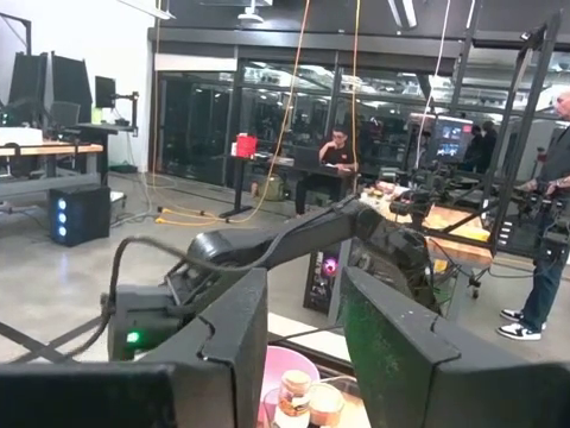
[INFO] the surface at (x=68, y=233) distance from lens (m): 3.49
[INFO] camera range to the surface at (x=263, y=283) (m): 0.09
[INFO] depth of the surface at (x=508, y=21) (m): 4.31
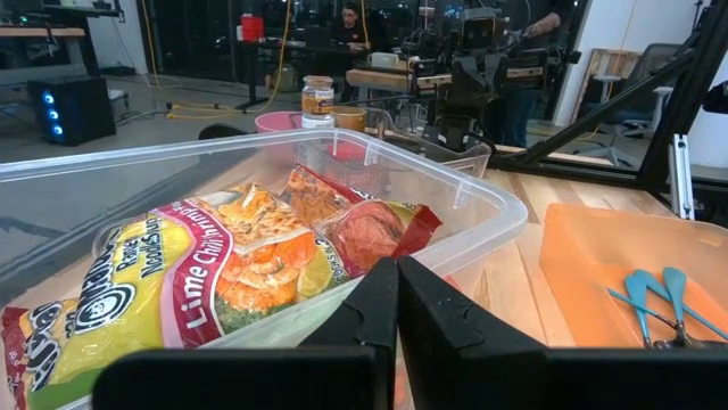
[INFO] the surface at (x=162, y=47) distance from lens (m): 5.23
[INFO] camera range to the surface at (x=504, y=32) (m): 0.57
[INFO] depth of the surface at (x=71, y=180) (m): 0.20
